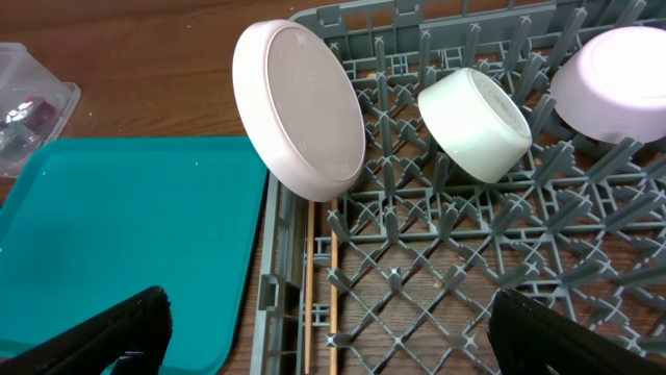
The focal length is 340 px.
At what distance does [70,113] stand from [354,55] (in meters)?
0.50

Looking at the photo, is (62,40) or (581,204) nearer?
(581,204)

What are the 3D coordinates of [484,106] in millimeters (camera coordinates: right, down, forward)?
(131, -67, 286)

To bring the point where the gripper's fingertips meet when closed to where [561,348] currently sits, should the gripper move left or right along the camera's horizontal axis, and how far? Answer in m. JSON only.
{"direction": "right", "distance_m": 0.047}

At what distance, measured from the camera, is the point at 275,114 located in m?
0.27

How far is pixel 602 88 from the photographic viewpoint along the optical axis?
310 millimetres

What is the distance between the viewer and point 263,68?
26.8 centimetres

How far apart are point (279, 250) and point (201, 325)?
142 millimetres

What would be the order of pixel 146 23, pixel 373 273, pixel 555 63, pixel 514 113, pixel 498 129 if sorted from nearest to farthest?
pixel 498 129 → pixel 514 113 → pixel 373 273 → pixel 555 63 → pixel 146 23

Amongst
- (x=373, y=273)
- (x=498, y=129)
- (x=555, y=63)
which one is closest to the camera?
(x=498, y=129)

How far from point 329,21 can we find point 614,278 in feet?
1.37

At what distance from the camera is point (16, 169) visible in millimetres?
553

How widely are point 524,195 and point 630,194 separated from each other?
9.4cm

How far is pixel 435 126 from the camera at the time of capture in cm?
30.4

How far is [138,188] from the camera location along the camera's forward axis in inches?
19.10

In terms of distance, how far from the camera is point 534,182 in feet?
1.19

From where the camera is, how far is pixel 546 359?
0.07 meters

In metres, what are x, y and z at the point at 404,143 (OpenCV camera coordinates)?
(0.095, -0.054, 0.432)

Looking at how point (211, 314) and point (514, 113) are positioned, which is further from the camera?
point (211, 314)

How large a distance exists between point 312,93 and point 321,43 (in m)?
0.07

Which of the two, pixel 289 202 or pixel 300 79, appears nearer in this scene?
pixel 300 79

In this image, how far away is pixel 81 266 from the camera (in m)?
0.45

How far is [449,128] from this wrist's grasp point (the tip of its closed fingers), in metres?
0.24

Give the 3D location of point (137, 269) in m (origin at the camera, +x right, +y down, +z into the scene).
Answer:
(-0.245, 0.106, 0.429)

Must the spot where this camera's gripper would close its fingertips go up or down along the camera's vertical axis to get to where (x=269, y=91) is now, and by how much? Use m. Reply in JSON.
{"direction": "up", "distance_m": 0.110}

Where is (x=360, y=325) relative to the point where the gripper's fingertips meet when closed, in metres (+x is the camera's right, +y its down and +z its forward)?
(0.031, 0.106, 0.246)

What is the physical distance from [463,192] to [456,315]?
5.18 inches
